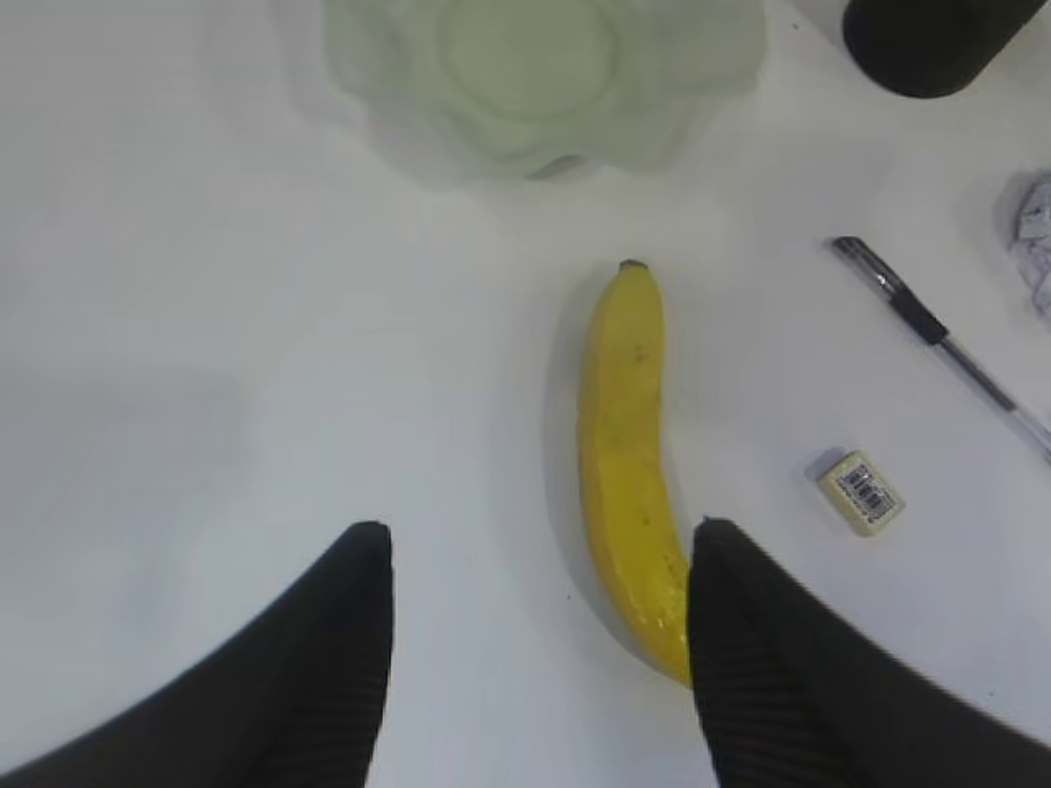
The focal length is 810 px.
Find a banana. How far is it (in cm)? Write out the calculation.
Location: (633, 537)
Edges: (610, 284), (646, 650)
Size in pixels = sqrt((646 - 610)^2 + (650 - 284)^2) = 368 px
Real size ≈ 15.4 cm
Distance = focal length * real size / size in pixels = 810 * 15.4 / 368 = 33.9 cm
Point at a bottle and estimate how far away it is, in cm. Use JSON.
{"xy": [922, 48], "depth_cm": 40.5}
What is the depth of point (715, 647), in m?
0.10
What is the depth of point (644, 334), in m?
0.35
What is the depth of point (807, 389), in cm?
38.1
